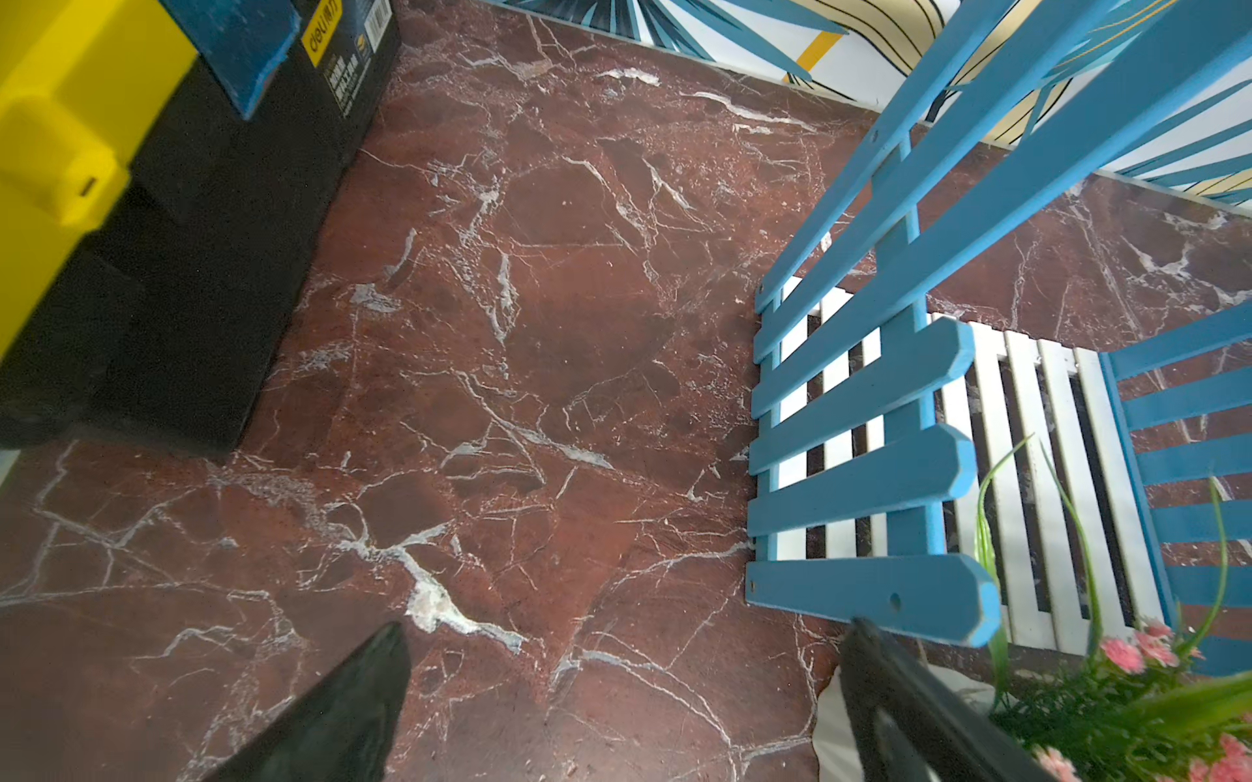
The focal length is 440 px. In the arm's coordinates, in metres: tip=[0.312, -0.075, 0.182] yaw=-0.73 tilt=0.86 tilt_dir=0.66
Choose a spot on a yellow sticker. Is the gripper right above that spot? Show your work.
Yellow sticker: at (315, 36)
Where the gripper would land: (562, 596)
Gap right in the image ≈ -0.162 m
Gap up in the image ≈ 0.280 m
Image right, in the arm's axes = (cos(yaw), sin(yaw)) = (cos(-0.73), sin(-0.73)) = (0.745, -0.667)
Image up, in the arm's axes = (-sin(yaw), cos(yaw)) = (0.667, 0.745)
Move = gap right × image right + gap up × image up = -0.162 × (0.745, -0.667) + 0.280 × (0.667, 0.745) = (0.066, 0.317) m
Goal = tip + move = (0.312, -0.075) + (0.066, 0.317) = (0.378, 0.242) m
Length of the move = √(0.066² + 0.317²) = 0.324 m
Lined up (within 0.02 m)? 0.324 ≥ 0.02, so no
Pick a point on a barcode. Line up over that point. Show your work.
Barcode: at (372, 30)
Where the gripper would land: (562, 596)
Gap right in the image ≈ -0.154 m
Gap up in the image ≈ 0.341 m
Image right, in the arm's axes = (cos(yaw), sin(yaw)) = (cos(-0.73), sin(-0.73)) = (0.745, -0.667)
Image up, in the arm's axes = (-sin(yaw), cos(yaw)) = (0.667, 0.745)
Move = gap right × image right + gap up × image up = -0.154 × (0.745, -0.667) + 0.341 × (0.667, 0.745) = (0.113, 0.357) m
Goal = tip + move = (0.312, -0.075) + (0.113, 0.357) = (0.425, 0.282) m
Length of the move = √(0.113² + 0.357²) = 0.374 m
Already lined up (within 0.02 m)? 0.374 ≥ 0.02, so no
